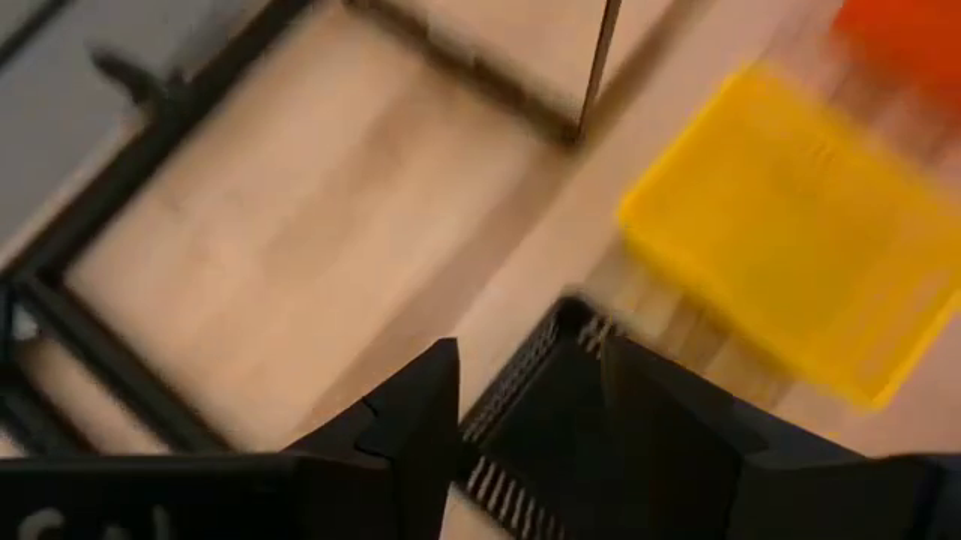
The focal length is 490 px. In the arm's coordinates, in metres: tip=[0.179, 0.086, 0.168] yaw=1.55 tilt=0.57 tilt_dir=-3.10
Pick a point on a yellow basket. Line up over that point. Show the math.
Yellow basket: pixel (783, 216)
Going straight down, the gripper lands at: (517, 374)
Gap right in the picture ≈ 0.163 m
Gap up in the picture ≈ 0.092 m
Picture right, in the arm's axes = (cos(yaw), sin(yaw)) = (cos(1.55), sin(1.55)) = (0.021, 1.000)
Picture up, in the arm's axes = (-sin(yaw), cos(yaw)) = (-1.000, 0.021)
Move = gap right × picture right + gap up × picture up = 0.163 × (0.021, 1.000) + 0.092 × (-1.000, 0.021) = (-0.089, 0.165) m
Target = tip + move = (0.179, 0.086) + (-0.089, 0.165) = (0.090, 0.251) m
Length of the move = √((-0.089)² + 0.165²) = 0.187 m
Lined up before moving (within 0.02 m)? 0.187 ≥ 0.02, so no
